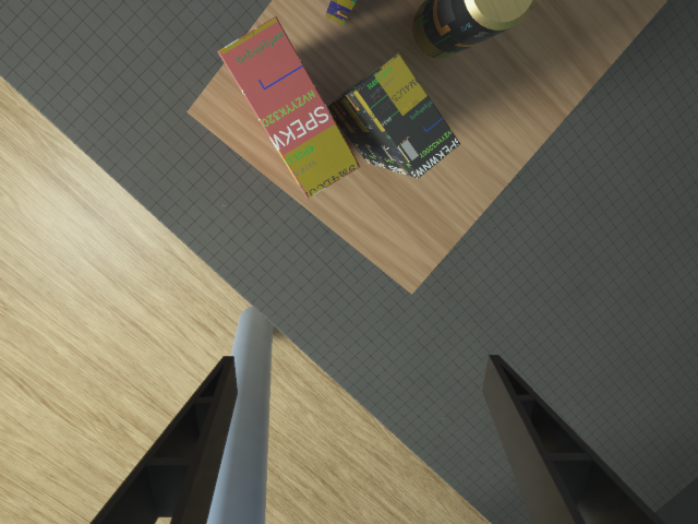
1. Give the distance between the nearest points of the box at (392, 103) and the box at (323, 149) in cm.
Roughly 1.5 centimetres
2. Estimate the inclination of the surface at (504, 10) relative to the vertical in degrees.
Roughly 90°
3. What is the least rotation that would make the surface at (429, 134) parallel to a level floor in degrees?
Roughly 0°
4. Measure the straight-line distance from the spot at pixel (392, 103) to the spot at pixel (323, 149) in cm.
Roughly 5.2 centimetres
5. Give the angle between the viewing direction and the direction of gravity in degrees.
Roughly 17°
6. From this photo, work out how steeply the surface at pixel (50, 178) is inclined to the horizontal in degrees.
Roughly 0°
